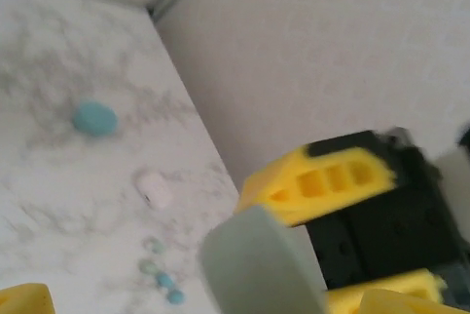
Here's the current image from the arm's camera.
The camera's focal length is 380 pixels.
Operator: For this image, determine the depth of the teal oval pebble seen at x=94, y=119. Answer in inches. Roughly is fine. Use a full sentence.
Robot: The teal oval pebble seen at x=94, y=119 lies at roughly 20 in from the camera.
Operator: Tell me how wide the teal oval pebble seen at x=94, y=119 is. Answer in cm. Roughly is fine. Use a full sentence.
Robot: The teal oval pebble seen at x=94, y=119 has a width of 6 cm.
